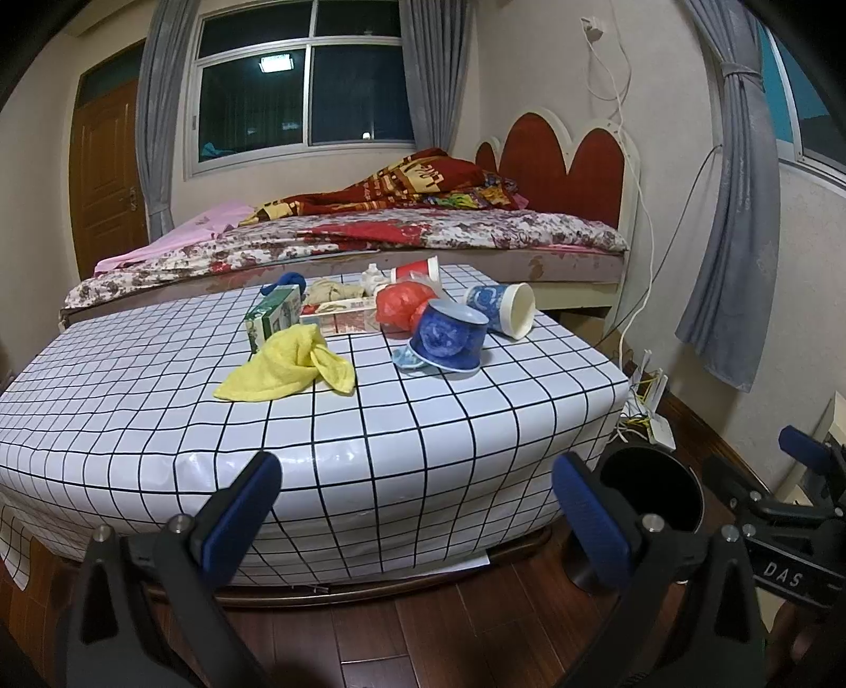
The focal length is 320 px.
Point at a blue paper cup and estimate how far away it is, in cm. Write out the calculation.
Pixel: (448, 340)
Edge pixels: (419, 323), (481, 347)
Size in pixels = √((481 − 419)² + (347 − 323)²) = 66 px
Physical size ≈ 7.0 cm
Distance = focal length × physical size / size in pixels = 320 × 7.0 / 66 = 33.9 cm
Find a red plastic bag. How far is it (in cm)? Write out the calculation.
Pixel: (397, 302)
Edge pixels: (396, 326), (410, 281)
Size in pixels = √((410 − 396)² + (326 − 281)²) = 47 px
Physical size ≈ 6.2 cm
Distance = focal length × physical size / size in pixels = 320 × 6.2 / 47 = 42.2 cm
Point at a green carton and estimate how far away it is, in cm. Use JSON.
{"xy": [277, 311], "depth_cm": 40.3}
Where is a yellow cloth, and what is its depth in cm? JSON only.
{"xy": [295, 354], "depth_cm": 32.3}
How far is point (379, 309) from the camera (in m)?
0.408
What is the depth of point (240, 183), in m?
1.706
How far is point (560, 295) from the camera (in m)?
0.993
